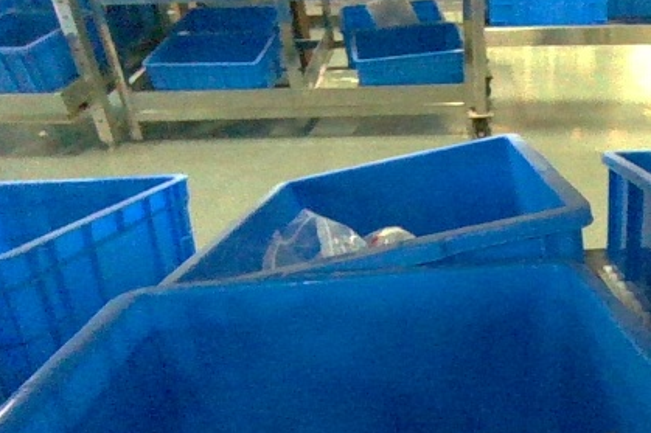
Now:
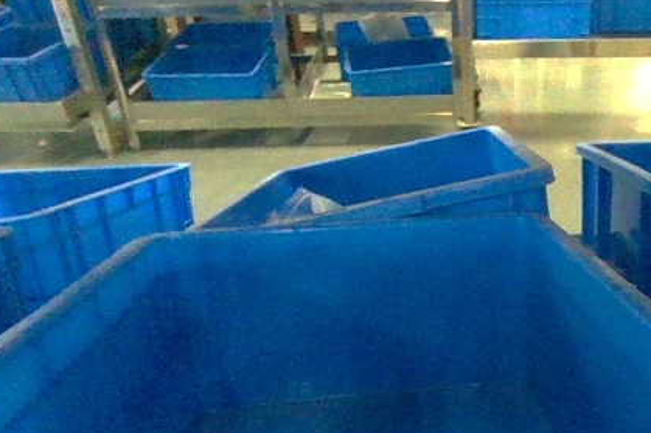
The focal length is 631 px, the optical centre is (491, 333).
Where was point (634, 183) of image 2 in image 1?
out of view
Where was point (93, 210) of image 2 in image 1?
[79, 238]
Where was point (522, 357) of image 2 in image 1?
[554, 420]
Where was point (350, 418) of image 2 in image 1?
out of view
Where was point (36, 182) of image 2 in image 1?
[25, 195]
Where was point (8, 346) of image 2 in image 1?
out of view
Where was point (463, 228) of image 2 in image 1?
[489, 278]
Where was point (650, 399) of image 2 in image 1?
out of view
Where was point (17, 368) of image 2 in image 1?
out of view
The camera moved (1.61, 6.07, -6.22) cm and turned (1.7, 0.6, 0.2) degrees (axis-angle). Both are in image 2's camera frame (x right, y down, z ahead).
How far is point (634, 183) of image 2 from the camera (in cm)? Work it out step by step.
In image 1: out of view, so can't triangulate
Depth by eye ≈ 69.4 cm
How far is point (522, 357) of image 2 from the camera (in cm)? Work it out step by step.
In image 1: (554, 420)
Lens distortion: small
Corrected for the turn = (554, 420) rotated by (-1.7, -0.6, -0.2) degrees = (548, 439)
Parallax in y = 439 − 357 = 82 px
Pixels from centre = 439 − 333 = 106 px
Depth = (focal length × move down − pixels from centre × move ahead) ÷ parallax = (631 × 6.07 − 106 × (-6.22)) ÷ 82 = (3830.17 − (-659.32)) ÷ 82 = 4489.49 ÷ 82 = 54.7 cm
